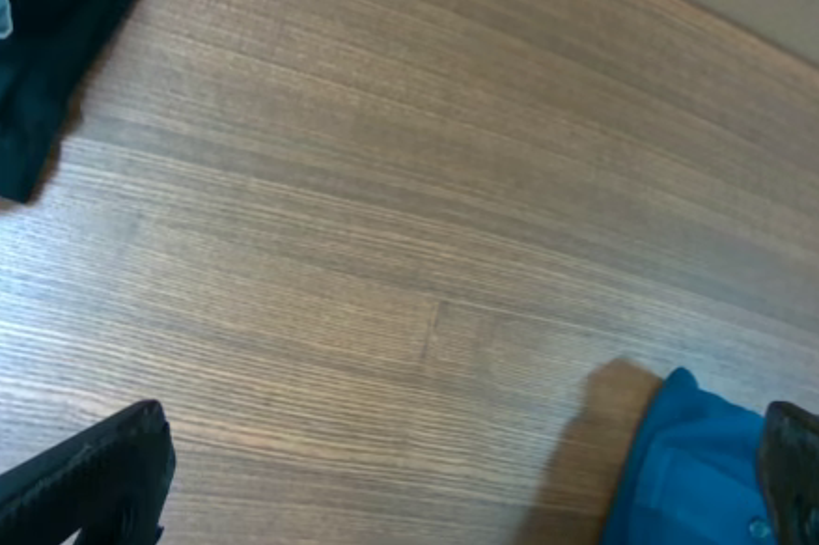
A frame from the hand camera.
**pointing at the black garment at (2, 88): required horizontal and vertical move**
left by 0.206 meters and up by 0.007 meters

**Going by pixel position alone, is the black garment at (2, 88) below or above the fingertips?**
above

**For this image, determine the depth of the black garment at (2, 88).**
roughly 0.265 meters

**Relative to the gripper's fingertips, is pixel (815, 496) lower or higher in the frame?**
lower

